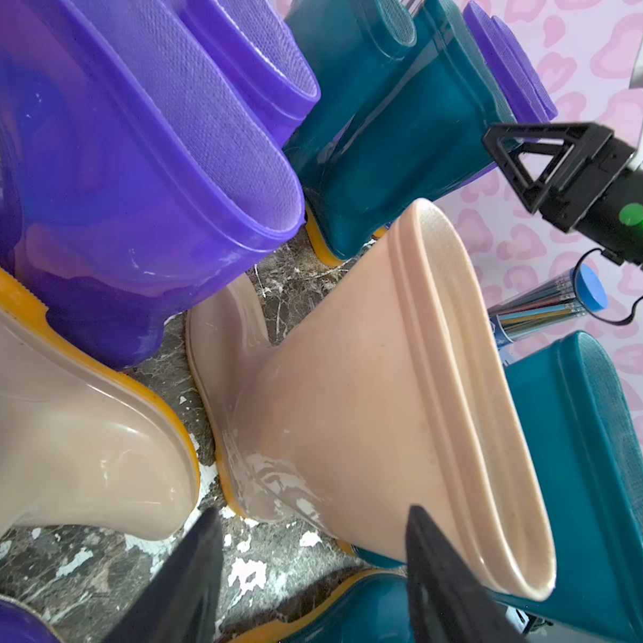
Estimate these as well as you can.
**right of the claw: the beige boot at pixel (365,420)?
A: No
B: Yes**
B: Yes

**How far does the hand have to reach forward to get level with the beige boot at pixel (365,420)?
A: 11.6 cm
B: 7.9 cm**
B: 7.9 cm

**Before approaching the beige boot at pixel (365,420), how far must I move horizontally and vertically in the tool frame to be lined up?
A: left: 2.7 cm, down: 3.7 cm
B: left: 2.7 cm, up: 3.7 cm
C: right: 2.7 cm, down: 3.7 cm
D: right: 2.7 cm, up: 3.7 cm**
C: right: 2.7 cm, down: 3.7 cm

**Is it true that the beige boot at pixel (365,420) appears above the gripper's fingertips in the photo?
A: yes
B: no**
A: yes

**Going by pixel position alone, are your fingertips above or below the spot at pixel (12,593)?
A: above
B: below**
A: above

